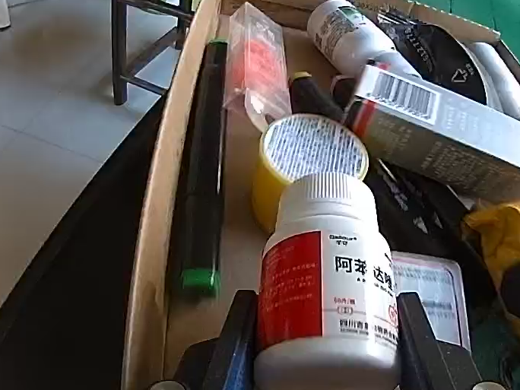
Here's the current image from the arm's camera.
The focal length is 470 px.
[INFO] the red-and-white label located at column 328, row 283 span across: 3.0 centimeters
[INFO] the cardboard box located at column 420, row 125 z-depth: 17.2 centimeters
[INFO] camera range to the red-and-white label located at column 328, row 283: 9.9 centimeters
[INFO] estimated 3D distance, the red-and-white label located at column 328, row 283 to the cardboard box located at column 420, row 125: 9.3 centimeters
